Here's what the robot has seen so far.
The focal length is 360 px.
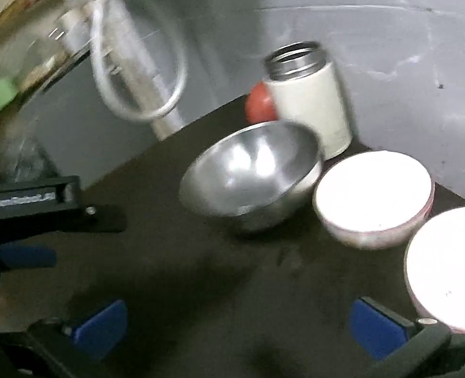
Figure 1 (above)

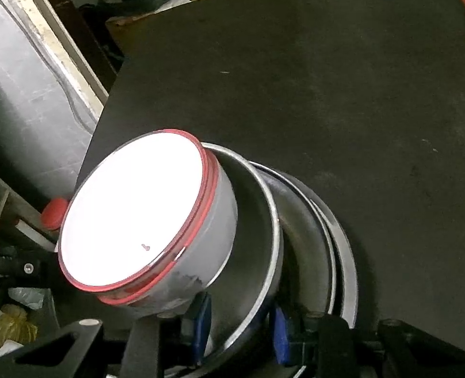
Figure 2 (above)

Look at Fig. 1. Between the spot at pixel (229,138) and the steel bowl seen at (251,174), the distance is 41 millimeters.
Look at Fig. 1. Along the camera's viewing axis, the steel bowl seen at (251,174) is 323 millimeters out.
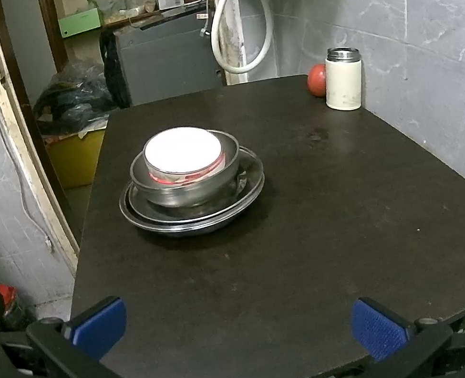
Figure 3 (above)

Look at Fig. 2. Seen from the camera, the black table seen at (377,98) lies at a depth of 263 millimeters.
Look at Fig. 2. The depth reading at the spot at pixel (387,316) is 167 millimeters.
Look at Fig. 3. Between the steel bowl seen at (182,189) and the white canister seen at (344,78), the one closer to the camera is the steel bowl.
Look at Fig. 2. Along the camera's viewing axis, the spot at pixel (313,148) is 252 millimeters out.
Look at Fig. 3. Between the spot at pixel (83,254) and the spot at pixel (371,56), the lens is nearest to the spot at pixel (83,254).
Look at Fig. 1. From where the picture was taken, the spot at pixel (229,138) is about 333 millimeters away.
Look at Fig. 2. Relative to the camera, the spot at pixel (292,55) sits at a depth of 329 millimeters.
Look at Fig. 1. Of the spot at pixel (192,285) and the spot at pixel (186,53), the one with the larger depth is the spot at pixel (186,53).
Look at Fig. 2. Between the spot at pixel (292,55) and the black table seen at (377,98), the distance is 105 millimeters.
